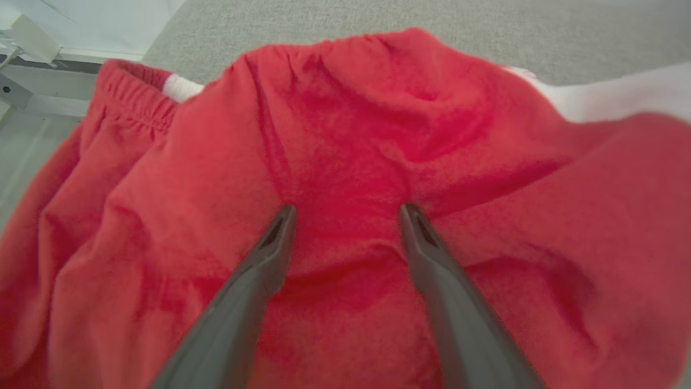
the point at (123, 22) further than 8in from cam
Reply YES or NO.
YES.

